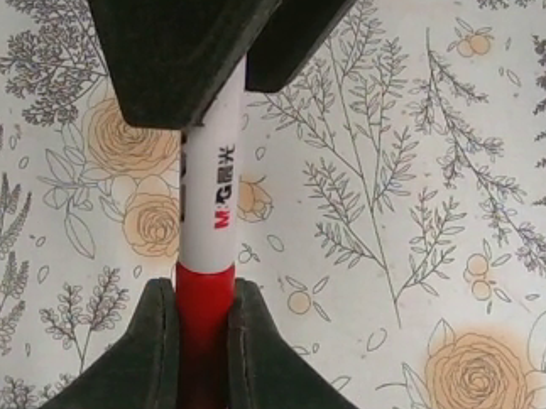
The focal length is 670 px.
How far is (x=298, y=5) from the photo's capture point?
113 millimetres

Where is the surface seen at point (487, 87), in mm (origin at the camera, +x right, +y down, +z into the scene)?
(96, -53, 309)

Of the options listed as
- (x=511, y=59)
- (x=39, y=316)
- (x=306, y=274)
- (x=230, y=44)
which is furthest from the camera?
(x=511, y=59)

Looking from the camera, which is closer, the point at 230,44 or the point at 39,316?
the point at 230,44

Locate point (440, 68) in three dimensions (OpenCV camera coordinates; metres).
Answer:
(0.075, -0.061, 0.308)

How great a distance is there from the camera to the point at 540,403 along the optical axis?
26.8cm

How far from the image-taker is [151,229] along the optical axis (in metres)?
0.265

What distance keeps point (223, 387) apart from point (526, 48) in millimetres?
255

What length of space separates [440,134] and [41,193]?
0.172 metres

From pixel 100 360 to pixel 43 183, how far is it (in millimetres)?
184

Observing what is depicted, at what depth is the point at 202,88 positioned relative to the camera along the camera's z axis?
9.6cm

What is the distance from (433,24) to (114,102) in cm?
15.1

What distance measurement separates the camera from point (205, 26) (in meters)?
0.090

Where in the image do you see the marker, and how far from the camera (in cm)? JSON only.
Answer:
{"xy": [213, 195], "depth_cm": 10.9}

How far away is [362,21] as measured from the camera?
310 mm

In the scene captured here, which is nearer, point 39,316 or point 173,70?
point 173,70

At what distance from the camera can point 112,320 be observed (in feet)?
0.825

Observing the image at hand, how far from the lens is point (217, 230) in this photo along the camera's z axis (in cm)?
11.2
